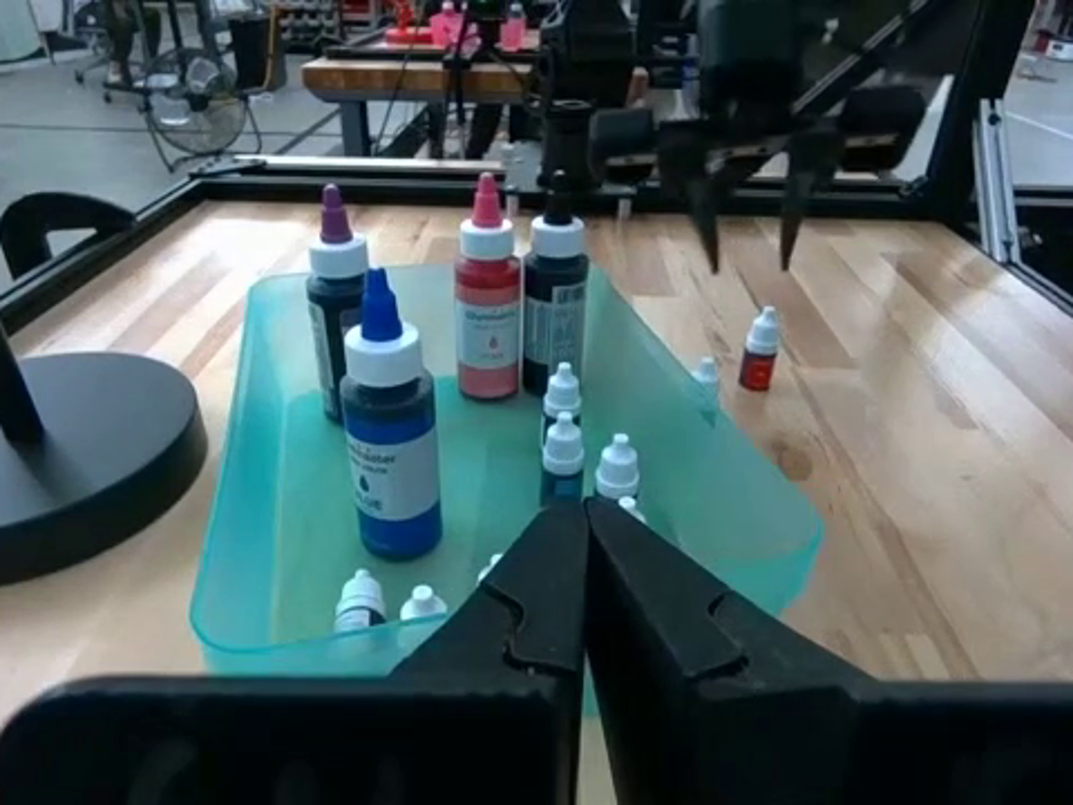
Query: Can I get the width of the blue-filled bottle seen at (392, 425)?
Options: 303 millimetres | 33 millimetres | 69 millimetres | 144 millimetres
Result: 33 millimetres
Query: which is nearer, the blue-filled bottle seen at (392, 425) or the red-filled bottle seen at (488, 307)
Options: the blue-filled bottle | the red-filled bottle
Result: the blue-filled bottle
